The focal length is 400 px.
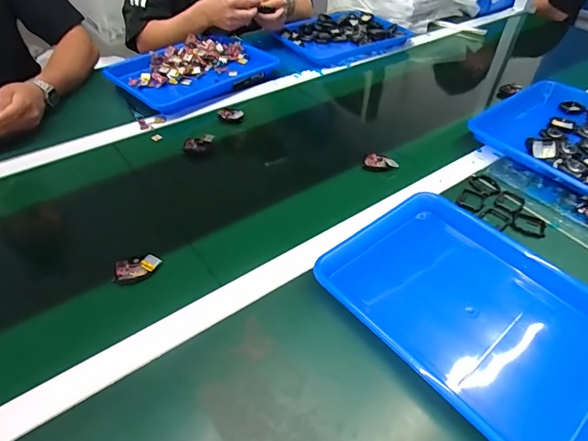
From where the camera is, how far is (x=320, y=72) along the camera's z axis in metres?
0.948

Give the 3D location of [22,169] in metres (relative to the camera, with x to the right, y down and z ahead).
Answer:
(-0.452, -0.084, 0.676)

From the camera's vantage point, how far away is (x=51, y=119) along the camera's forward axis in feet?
2.424

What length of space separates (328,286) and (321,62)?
669 millimetres

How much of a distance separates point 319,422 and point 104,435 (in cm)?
20.6

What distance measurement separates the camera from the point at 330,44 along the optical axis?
1059 millimetres

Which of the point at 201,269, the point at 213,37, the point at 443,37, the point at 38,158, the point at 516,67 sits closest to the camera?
the point at 201,269

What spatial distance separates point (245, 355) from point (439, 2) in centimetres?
114.0

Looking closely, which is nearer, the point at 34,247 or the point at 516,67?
the point at 34,247

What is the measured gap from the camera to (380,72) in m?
2.186

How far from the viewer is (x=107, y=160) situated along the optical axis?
721 mm

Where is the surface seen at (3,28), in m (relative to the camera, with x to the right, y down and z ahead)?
(-0.610, -0.404, 0.854)

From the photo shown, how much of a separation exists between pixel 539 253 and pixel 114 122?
78.1 cm

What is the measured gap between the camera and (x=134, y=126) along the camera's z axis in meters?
0.752

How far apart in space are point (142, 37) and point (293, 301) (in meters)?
0.844

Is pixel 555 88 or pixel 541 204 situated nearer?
pixel 541 204

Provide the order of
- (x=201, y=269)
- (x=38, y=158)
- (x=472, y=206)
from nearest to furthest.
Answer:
(x=201, y=269), (x=472, y=206), (x=38, y=158)

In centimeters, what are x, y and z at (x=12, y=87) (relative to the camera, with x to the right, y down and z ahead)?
(-49.4, -23.3, 71.3)

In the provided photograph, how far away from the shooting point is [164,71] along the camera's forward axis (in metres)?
0.877

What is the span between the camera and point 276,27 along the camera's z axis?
101.2 cm

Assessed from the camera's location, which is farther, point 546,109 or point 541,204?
point 546,109

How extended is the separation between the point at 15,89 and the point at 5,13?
0.275m

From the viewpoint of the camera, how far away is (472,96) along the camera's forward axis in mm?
1651
